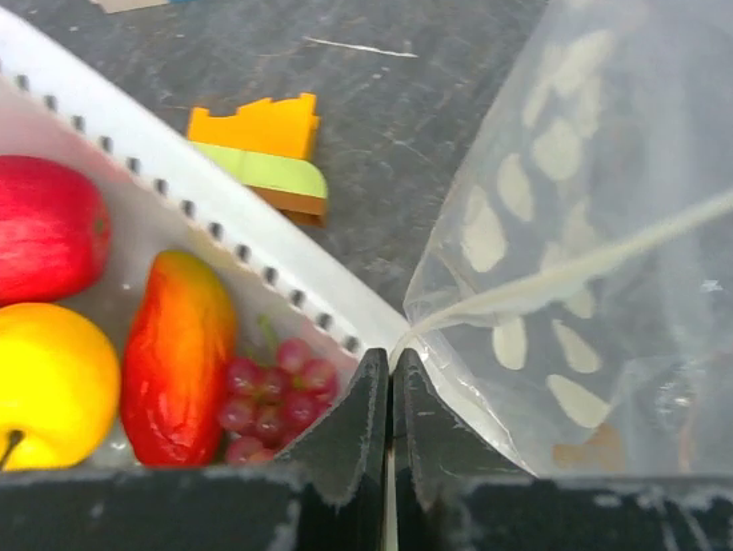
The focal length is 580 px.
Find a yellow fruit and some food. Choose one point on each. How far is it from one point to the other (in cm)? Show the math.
Yellow fruit: pixel (23, 375), depth ≈ 23.8 cm
Food: pixel (19, 212), depth ≈ 25.6 cm
Gap in the image plane ≈ 7.2 cm
Depth gap = 25.6 − 23.8 = 1.8 cm
Distance = √(gap in the image plane² + depth gap²) = √(7.2² + 1.8²) = 7.4 cm
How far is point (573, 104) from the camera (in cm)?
36.2
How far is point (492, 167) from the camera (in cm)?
35.2
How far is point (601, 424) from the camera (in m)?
0.337
